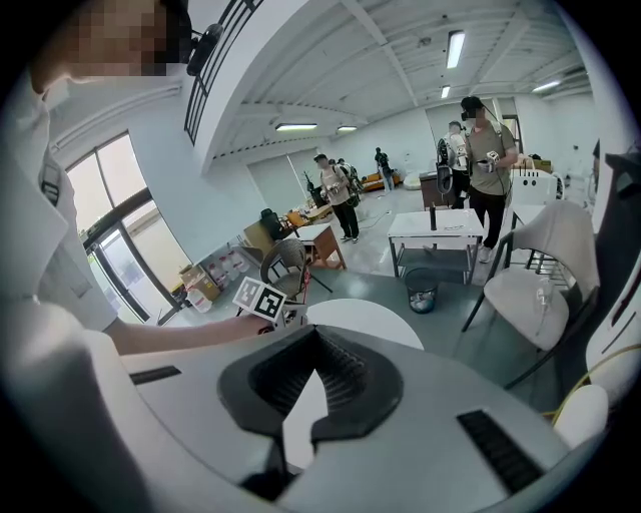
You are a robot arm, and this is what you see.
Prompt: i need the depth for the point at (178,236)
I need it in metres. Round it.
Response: 2.69 metres

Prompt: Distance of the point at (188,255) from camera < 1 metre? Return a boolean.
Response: false

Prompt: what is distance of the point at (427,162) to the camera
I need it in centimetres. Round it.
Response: 410 centimetres

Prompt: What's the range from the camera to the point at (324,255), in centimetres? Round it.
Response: 194 centimetres

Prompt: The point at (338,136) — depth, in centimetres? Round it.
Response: 532 centimetres

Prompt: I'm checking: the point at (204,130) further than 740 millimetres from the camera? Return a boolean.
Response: true

